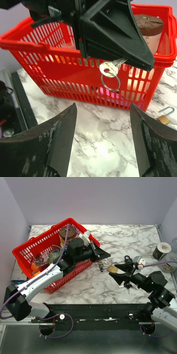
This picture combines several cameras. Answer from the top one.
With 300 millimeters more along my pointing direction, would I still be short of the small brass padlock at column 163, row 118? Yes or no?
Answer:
No
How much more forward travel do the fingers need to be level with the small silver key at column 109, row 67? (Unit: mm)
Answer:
Roughly 35 millimeters.
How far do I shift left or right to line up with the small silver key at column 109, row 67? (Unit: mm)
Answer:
I'd say 6 millimeters right.
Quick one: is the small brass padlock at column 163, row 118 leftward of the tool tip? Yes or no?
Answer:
No
